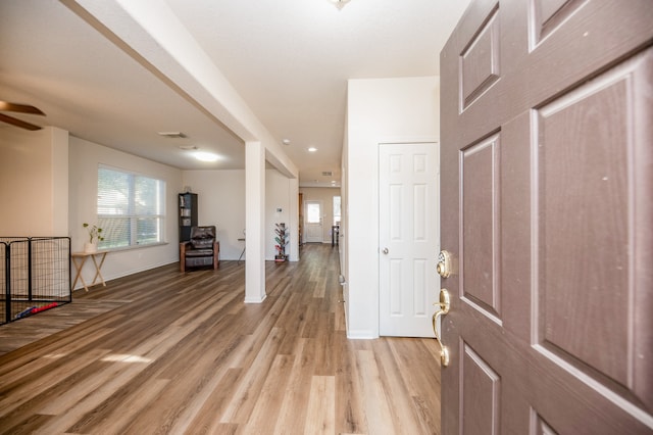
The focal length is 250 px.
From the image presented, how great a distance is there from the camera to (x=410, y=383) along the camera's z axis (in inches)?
72.3

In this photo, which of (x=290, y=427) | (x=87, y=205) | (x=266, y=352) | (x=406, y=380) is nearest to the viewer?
(x=290, y=427)

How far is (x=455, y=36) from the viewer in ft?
2.90

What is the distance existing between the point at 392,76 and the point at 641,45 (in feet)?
8.14

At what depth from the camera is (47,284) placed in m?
3.77

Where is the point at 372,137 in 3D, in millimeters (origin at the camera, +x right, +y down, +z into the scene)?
(477, -823, 2545)

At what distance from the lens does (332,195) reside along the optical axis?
11164 mm

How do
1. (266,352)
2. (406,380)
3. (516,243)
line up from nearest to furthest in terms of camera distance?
1. (516,243)
2. (406,380)
3. (266,352)

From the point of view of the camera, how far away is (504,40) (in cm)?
62

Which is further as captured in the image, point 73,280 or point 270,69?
point 73,280

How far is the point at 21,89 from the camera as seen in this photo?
2613 mm

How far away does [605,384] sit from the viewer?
0.38 m

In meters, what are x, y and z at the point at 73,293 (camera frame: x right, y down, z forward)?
(-4.15, 1.25, 4.07)

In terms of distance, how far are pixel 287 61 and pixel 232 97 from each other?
2.63 ft

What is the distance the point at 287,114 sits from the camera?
3443 mm

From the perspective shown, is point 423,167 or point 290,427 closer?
point 290,427

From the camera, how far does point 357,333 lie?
253cm

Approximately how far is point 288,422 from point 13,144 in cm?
555

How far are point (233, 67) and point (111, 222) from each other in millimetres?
4656

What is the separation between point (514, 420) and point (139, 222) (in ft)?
23.0

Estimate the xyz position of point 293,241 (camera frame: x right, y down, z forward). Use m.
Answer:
(-0.94, 0.68, 7.04)

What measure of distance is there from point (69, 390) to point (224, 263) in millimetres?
4977

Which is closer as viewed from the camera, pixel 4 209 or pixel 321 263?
pixel 4 209
